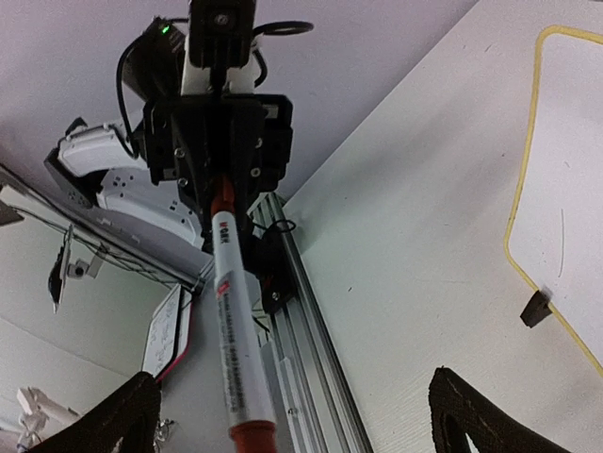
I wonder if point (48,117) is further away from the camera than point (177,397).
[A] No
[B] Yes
A
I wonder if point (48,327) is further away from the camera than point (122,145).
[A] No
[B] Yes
B
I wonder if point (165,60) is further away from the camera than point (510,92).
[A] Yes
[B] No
B
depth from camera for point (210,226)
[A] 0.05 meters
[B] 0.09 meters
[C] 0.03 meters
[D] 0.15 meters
D
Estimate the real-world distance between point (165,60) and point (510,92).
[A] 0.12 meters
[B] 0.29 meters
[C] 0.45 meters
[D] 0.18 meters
C
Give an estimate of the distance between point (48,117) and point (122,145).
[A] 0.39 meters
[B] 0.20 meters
A
